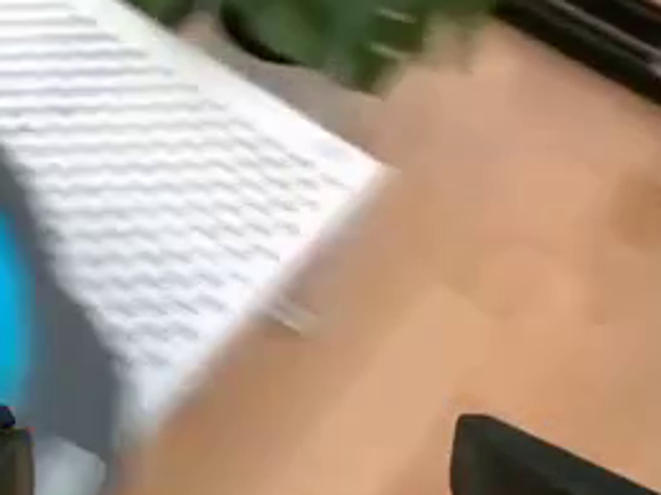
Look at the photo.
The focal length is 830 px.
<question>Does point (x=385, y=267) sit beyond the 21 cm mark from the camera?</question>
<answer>Yes.</answer>
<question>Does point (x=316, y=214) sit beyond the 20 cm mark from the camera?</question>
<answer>Yes.</answer>
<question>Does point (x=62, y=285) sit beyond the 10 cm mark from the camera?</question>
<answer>Yes.</answer>
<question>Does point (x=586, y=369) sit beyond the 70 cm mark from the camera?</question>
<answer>No.</answer>
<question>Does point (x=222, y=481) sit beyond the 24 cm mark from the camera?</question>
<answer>Yes.</answer>
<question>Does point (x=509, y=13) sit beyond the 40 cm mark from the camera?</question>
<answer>Yes.</answer>
